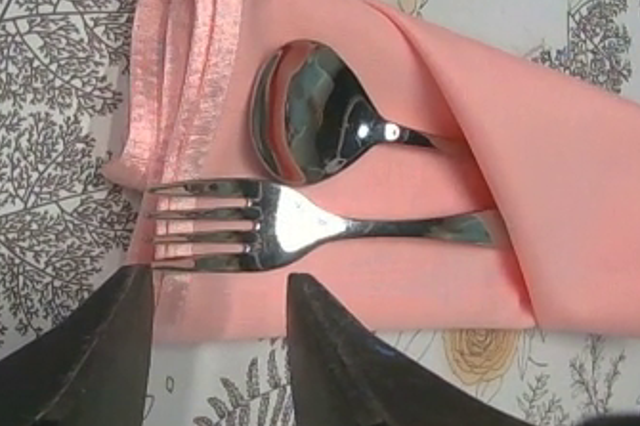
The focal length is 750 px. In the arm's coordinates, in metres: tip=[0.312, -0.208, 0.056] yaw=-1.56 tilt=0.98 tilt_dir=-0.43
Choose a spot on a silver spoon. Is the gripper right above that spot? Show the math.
Silver spoon: pixel (318, 119)
Going straight down, the gripper lands at: (130, 267)
Gap right in the picture ≈ 0.045 m
Gap up in the picture ≈ 0.038 m
Picture right, in the arm's axes = (cos(yaw), sin(yaw)) = (cos(-1.56), sin(-1.56)) = (0.011, -1.000)
Picture up, in the arm's axes = (-sin(yaw), cos(yaw)) = (1.000, 0.011)
Move = gap right · picture right + gap up · picture up = 0.045 · (0.011, -1.000) + 0.038 · (1.000, 0.011) = (0.038, -0.045) m
Goal = tip + move = (0.312, -0.208) + (0.038, -0.045) = (0.350, -0.253) m
Distance to move = √(0.038² + (-0.045)²) = 0.059 m
Lined up (within 0.02 m)? 0.059 ≥ 0.02, so no
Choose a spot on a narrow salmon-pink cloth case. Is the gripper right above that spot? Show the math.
Narrow salmon-pink cloth case: pixel (614, 199)
Going straight down, the gripper lands at: (130, 267)
Gap right in the picture ≈ 0.166 m
Gap up in the picture ≈ 0.015 m
Picture right, in the arm's axes = (cos(yaw), sin(yaw)) = (cos(-1.56), sin(-1.56)) = (0.011, -1.000)
Picture up, in the arm's axes = (-sin(yaw), cos(yaw)) = (1.000, 0.011)
Move = gap right · picture right + gap up · picture up = 0.166 · (0.011, -1.000) + 0.015 · (1.000, 0.011) = (0.017, -0.166) m
Goal = tip + move = (0.312, -0.208) + (0.017, -0.166) = (0.329, -0.374) m
Distance to move = √(0.017² + (-0.166)²) = 0.167 m
Lined up (within 0.02 m)? 0.167 ≥ 0.02, so no
